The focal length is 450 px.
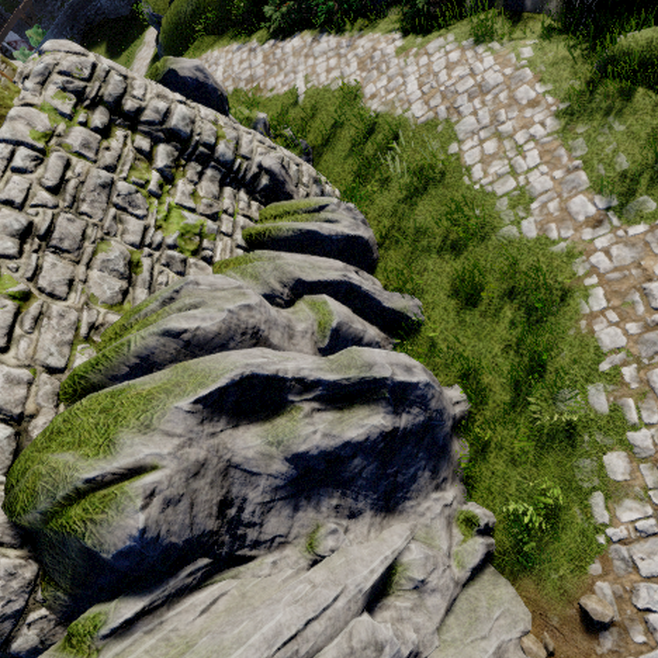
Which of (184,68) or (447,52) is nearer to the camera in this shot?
(184,68)

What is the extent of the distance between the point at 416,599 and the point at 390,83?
9.95 m

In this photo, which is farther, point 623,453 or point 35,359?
point 623,453

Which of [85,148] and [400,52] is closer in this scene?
[85,148]

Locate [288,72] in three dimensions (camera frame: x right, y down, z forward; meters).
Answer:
(-1.08, -7.16, 12.71)

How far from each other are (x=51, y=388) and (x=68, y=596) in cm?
188

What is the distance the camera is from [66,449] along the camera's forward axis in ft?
11.8

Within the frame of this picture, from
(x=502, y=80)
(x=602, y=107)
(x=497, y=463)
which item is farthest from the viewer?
(x=502, y=80)

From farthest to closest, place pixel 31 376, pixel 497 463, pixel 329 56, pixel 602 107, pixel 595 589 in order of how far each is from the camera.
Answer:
1. pixel 329 56
2. pixel 602 107
3. pixel 497 463
4. pixel 595 589
5. pixel 31 376

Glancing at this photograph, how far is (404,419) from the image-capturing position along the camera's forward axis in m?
4.74

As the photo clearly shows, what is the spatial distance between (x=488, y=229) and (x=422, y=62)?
4.89 m

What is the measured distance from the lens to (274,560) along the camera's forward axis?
407 centimetres

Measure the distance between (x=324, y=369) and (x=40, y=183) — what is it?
405cm

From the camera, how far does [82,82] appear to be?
632 centimetres

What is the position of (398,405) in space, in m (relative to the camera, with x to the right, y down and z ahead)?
(0.75, 0.81, 4.70)

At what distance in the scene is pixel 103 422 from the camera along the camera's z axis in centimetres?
363

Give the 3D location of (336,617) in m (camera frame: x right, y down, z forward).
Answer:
(0.08, 2.45, 3.79)

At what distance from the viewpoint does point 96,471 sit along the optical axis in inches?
134

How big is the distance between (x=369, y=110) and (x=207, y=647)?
990cm

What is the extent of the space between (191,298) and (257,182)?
3.70 metres

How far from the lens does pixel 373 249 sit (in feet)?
26.2

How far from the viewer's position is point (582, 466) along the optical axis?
16.9 feet

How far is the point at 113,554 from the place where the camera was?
10.9ft
